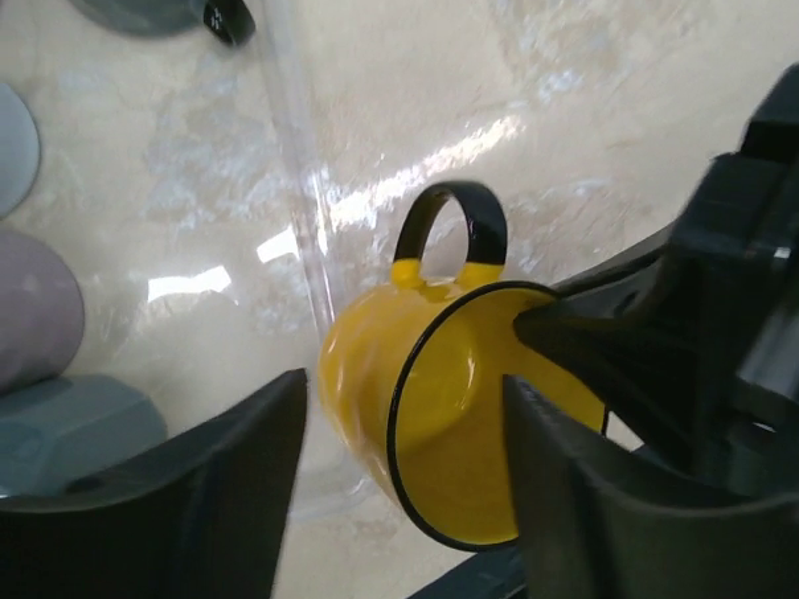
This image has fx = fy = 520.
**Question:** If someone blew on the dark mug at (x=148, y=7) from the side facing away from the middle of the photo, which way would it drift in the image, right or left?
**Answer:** Right.

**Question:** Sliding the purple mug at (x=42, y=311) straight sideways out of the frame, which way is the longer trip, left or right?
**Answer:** Right.

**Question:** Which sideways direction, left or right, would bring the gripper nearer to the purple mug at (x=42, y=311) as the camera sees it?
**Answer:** Left.

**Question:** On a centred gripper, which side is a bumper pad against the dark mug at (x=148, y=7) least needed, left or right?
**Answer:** Right.

